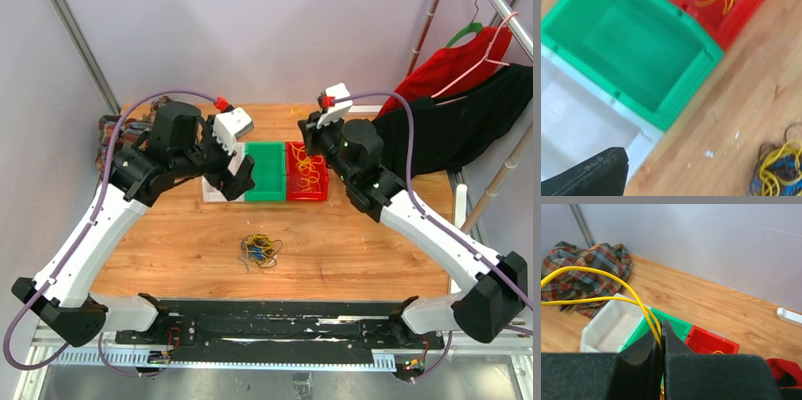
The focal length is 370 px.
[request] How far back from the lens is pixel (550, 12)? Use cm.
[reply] 44.5 cm
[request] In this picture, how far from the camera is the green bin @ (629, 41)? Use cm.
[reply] 50.6 cm
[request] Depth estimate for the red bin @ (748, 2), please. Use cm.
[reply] 44.7 cm
